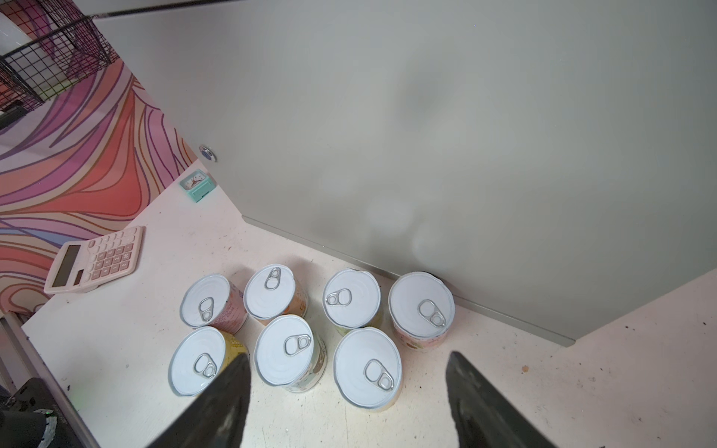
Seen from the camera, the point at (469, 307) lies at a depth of 13.2 in.
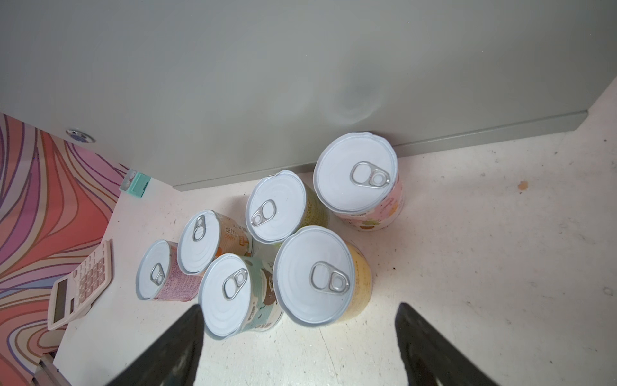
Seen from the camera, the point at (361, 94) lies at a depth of 6.6 in.
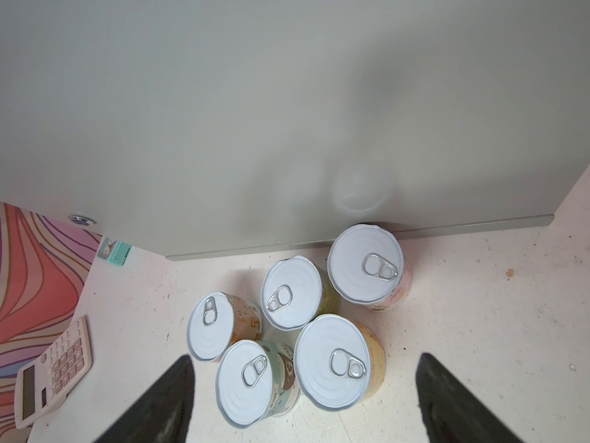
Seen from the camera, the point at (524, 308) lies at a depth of 9.3 in.
